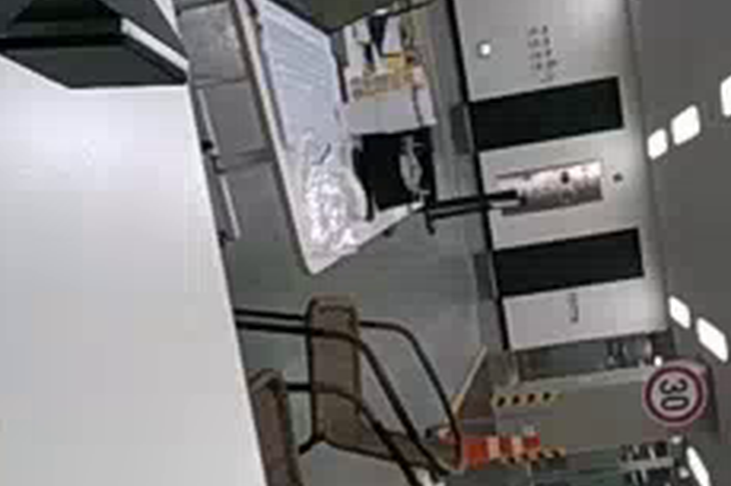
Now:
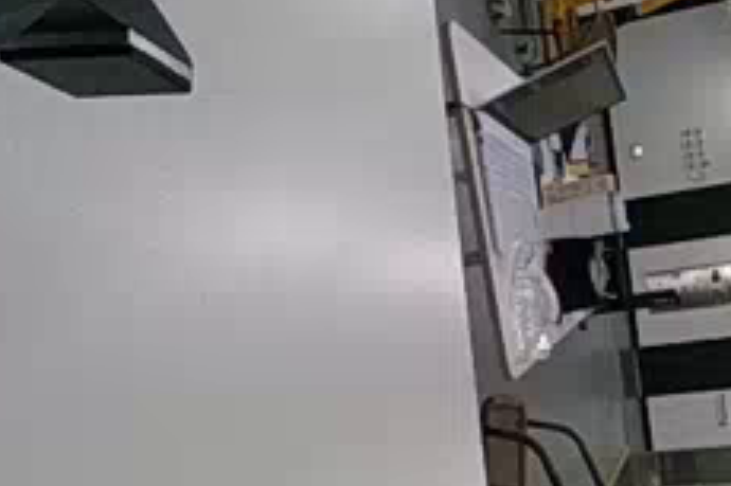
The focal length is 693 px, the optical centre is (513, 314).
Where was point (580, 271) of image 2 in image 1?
[389, 168]
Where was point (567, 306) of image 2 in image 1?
[381, 204]
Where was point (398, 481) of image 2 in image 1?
[117, 357]
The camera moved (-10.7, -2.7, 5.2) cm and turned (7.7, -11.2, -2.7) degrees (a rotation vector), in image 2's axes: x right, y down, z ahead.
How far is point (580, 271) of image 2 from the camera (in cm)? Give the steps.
Same point in image 1: (389, 168)
Lens distortion: small
Without the rotation = (389, 168) rotated by (-7.7, 11.2, 2.7) degrees = (532, 262)
Shift in x = 532 - 580 = -48 px
Pixels from centre = 532 - 513 = 19 px
Depth = (focal length · move right - pixels from centre · move ahead) / shift = (693 · (-10.7) - 19 · 5.2) / (-48) = (-7415.1 - 98.8) / (-48) = -7513.9 / (-48) = 156.5 cm
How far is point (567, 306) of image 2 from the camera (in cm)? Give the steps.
Same point in image 1: (381, 204)
Lens distortion: small
Without the rotation = (381, 204) rotated by (-7.7, 11.2, 2.7) degrees = (522, 297)
Shift in x = 522 - 567 = -45 px
Pixels from centre = 522 - 513 = 9 px
Depth = (focal length · move right - pixels from centre · move ahead) / shift = (693 · (-10.7) - 9 · 5.2) / (-45) = (-7415.1 - 46.8) / (-45) = -7461.9 / (-45) = 165.8 cm
